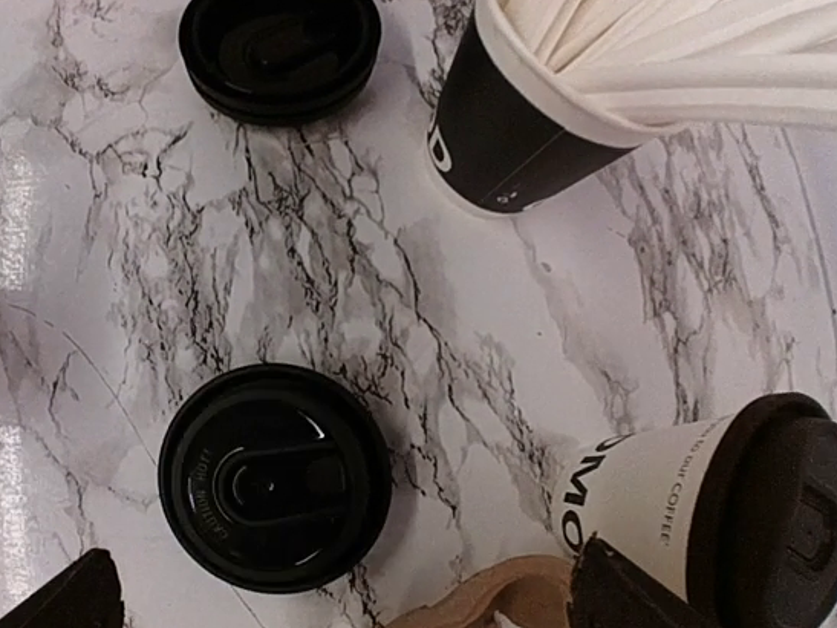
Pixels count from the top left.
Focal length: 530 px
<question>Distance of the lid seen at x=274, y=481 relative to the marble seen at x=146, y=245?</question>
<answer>0.11 metres</answer>
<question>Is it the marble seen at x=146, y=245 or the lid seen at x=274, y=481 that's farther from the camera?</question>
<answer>the marble</answer>
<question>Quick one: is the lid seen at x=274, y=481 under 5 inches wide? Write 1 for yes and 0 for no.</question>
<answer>1</answer>
